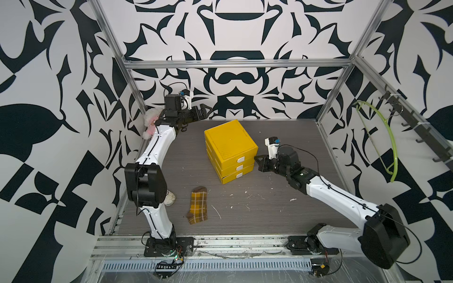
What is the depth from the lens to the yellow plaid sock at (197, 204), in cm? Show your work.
Edge pixels: (197, 185), (197, 222)
Actual size ≈ 17.5 cm
Size in pixels = 222 − 185 = 37 px
Focal length ≈ 180 px
Distance = focal length × actual size / size in pixels = 180 × 17.5 / 37 = 85.1 cm
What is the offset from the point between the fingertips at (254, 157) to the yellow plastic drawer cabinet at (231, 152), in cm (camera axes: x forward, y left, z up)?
-2.8, 10.8, 2.6
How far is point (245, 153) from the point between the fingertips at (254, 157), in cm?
5.9
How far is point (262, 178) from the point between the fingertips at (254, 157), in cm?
19.0
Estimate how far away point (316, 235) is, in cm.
64.9
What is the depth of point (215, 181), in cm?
94.8
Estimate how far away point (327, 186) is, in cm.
53.9
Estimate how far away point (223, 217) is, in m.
0.835
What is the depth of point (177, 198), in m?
0.883
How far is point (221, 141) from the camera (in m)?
0.837
